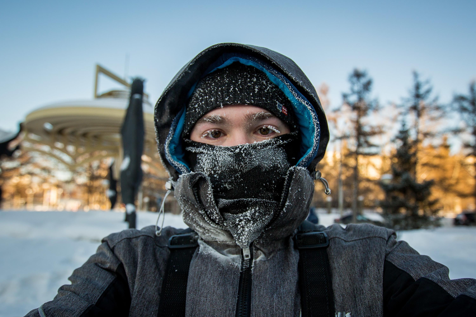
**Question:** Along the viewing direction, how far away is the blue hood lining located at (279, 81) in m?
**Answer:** 0.509

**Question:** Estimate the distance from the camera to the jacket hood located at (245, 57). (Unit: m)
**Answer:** 0.515

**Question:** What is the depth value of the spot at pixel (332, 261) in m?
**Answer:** 0.420

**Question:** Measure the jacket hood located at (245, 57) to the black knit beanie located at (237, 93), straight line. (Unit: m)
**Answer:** 0.068

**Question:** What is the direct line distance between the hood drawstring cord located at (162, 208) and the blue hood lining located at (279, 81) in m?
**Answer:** 0.276

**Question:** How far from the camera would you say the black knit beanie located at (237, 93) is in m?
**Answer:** 0.493

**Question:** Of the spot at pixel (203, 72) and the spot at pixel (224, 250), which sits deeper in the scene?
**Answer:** spot at pixel (203, 72)

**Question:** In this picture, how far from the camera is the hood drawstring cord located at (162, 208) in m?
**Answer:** 0.507

